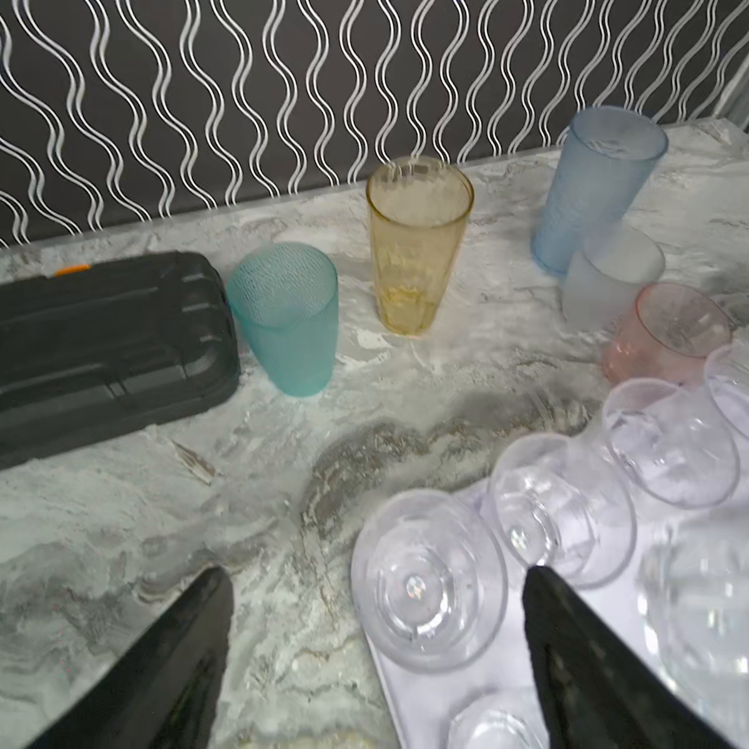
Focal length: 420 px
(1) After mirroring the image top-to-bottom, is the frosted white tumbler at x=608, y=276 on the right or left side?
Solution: right
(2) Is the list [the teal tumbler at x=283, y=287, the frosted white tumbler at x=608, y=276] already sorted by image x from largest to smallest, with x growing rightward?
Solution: no
